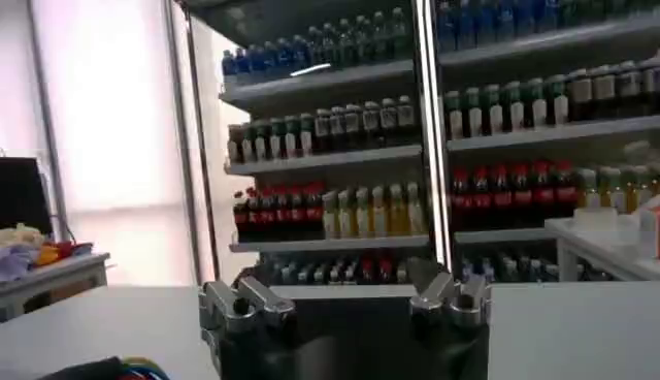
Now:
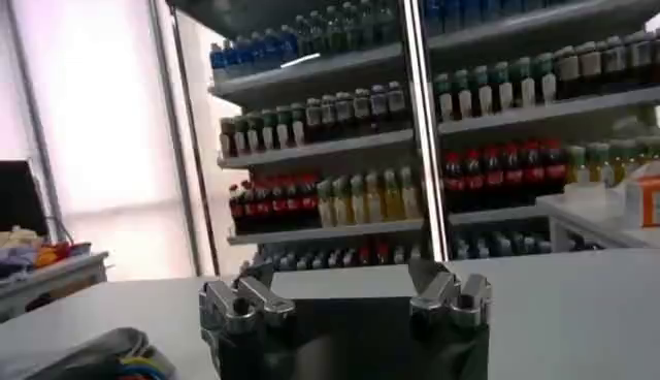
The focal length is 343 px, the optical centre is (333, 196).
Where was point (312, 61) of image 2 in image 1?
[323, 72]
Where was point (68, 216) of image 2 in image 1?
[73, 215]
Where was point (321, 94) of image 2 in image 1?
[330, 105]
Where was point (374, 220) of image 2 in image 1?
[379, 234]
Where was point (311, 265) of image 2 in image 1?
[313, 277]
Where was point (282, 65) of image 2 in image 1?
[292, 74]
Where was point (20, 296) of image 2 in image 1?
[18, 295]
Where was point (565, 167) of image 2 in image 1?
[576, 191]
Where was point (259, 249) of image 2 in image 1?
[260, 257]
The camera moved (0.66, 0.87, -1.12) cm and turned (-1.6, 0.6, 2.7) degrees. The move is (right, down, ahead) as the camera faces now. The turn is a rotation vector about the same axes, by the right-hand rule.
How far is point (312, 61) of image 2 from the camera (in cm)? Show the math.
Same point in image 1: (323, 72)
Lens distortion: small
Corrected for the turn = (323, 72) rotated by (1.6, -0.6, -2.7) degrees = (313, 62)
Disparity in x = 313 − 312 = 1 px, too small to triangulate
Depth ≈ 146.8 cm
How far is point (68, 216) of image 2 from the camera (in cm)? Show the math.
Same point in image 1: (73, 215)
Lens distortion: small
Corrected for the turn = (73, 215) rotated by (1.6, -0.6, -2.7) degrees = (69, 218)
Disparity in y = 218 − 216 = 2 px, too small to triangulate
Depth ≈ 264.7 cm
